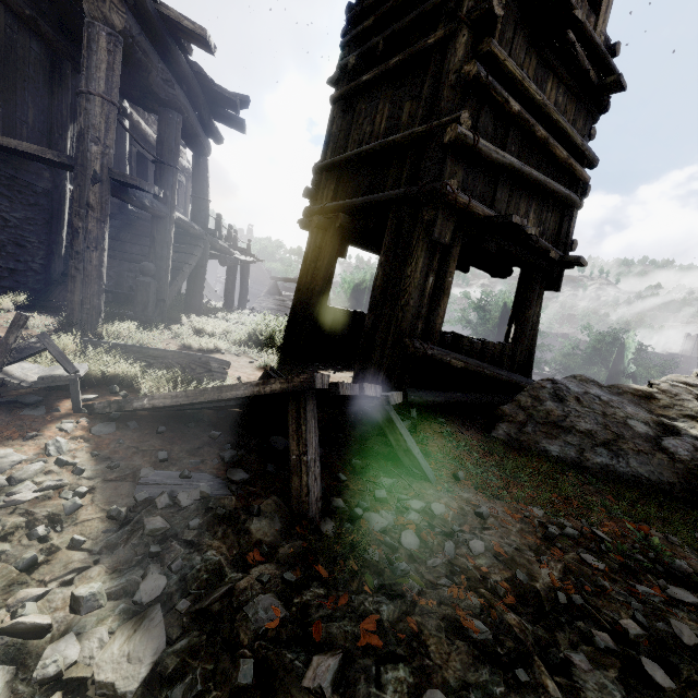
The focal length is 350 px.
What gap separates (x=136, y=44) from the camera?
5.17 metres

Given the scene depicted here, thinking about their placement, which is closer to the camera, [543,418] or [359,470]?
[359,470]

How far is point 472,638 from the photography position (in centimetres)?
157

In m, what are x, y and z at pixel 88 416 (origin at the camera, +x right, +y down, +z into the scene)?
(-2.09, 0.54, 2.81)

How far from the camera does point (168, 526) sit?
182 centimetres

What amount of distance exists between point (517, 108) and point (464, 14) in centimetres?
133

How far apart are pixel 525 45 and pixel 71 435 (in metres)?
7.08

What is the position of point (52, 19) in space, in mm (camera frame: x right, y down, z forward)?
(-5352, -5964, 6309)

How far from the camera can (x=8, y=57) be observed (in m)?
5.61

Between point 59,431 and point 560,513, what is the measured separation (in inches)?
150

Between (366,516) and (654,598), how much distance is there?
171 cm

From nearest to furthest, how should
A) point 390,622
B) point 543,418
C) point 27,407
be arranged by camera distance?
1. point 390,622
2. point 27,407
3. point 543,418

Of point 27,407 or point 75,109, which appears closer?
point 27,407

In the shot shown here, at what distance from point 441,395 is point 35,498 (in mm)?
4352

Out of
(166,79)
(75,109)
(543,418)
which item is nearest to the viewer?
(543,418)

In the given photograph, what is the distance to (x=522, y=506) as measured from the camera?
9.01ft

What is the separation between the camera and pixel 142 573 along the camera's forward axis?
64.9 inches

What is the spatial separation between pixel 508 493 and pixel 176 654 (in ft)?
8.06

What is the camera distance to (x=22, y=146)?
15.8ft

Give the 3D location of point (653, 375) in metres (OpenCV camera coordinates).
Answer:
(27.43, 2.40, 31.41)

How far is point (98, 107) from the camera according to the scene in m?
4.73

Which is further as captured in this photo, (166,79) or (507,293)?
(507,293)

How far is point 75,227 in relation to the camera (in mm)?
4852
